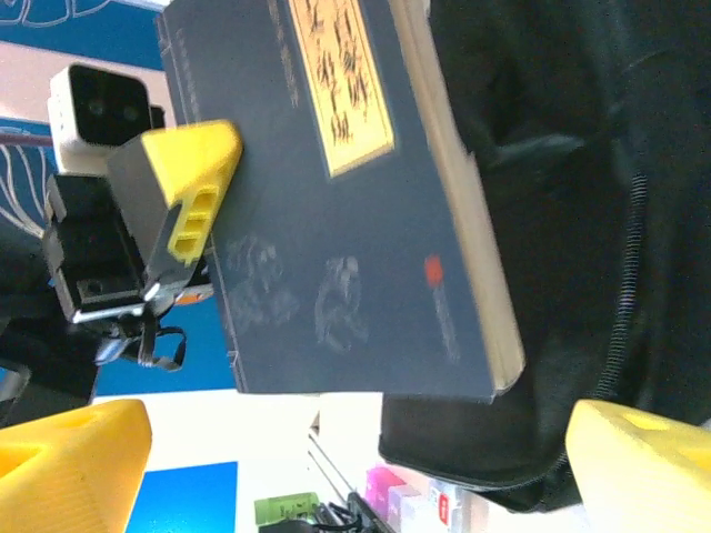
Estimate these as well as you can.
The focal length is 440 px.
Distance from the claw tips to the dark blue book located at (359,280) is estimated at 6.0 cm.
